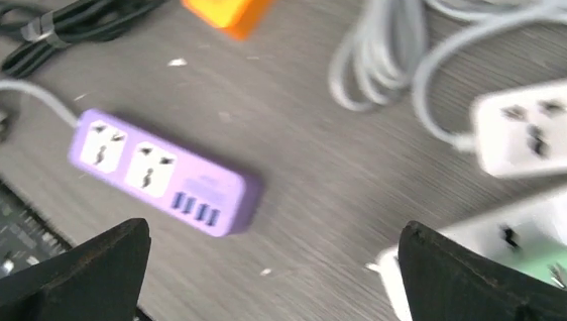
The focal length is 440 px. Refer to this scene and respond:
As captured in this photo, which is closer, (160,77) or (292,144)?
(292,144)

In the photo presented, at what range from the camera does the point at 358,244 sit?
30.7 cm

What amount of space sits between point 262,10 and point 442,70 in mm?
139

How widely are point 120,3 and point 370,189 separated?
25.6 centimetres

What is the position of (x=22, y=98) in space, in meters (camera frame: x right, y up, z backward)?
(-0.254, 0.060, -0.421)

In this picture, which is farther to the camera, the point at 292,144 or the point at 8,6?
the point at 8,6

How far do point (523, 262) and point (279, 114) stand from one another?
189mm

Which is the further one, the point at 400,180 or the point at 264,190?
the point at 264,190

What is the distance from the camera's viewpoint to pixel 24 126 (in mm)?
419

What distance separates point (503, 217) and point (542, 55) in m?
0.107

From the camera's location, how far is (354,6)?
316 millimetres

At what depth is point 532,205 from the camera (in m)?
0.245

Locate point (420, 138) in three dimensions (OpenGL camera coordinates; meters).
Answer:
(0.092, 0.014, -0.296)

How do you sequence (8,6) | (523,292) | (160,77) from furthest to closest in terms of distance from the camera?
1. (8,6)
2. (160,77)
3. (523,292)

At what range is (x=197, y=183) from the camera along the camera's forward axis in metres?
0.317

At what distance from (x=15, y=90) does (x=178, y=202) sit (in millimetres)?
235

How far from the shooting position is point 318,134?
1.051ft

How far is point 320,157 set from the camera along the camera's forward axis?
31.9 cm

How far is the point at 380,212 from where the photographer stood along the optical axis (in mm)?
302

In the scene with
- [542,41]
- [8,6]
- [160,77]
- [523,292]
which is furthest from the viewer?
[8,6]

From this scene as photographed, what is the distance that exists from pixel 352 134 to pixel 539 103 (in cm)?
11.6

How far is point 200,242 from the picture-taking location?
1.143 ft

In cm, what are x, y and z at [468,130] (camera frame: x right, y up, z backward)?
(12.1, 1.9, -28.7)
